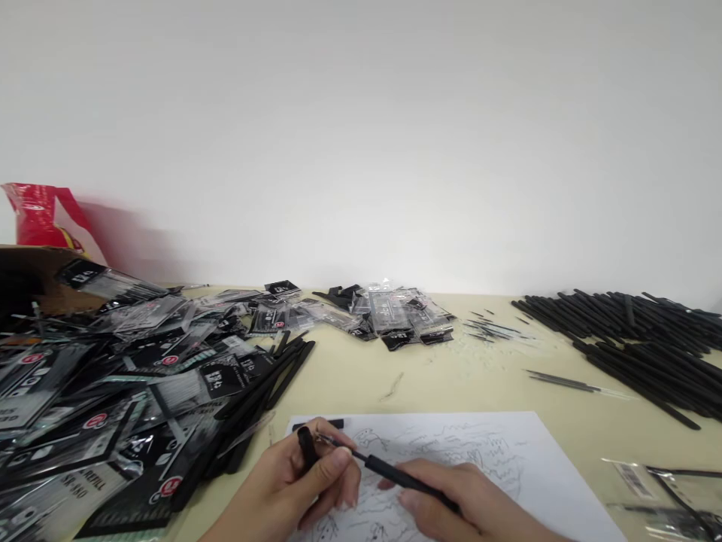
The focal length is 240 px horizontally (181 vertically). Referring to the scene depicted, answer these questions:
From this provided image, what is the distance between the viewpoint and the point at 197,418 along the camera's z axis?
0.291m

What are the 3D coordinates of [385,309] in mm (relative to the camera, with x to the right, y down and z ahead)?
(53, 105, 478)

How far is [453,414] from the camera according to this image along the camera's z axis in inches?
11.14

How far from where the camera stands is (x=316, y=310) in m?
0.511

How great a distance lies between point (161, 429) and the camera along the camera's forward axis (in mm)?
269

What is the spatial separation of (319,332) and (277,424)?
0.611 feet

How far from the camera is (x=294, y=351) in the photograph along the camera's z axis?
1.283ft

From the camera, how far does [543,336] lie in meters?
0.425

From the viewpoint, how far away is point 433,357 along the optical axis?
382 mm

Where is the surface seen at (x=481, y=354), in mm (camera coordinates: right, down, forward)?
(207, 189, 384)

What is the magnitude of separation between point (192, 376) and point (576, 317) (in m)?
0.689

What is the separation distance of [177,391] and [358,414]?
0.713 feet

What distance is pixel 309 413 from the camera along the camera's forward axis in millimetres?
296

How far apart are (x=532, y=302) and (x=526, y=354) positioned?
0.763 feet

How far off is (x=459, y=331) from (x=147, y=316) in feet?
1.684

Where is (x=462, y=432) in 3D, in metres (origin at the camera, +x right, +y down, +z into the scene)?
(0.118, 0.246, 0.260)

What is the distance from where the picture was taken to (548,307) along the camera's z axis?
0.510 metres
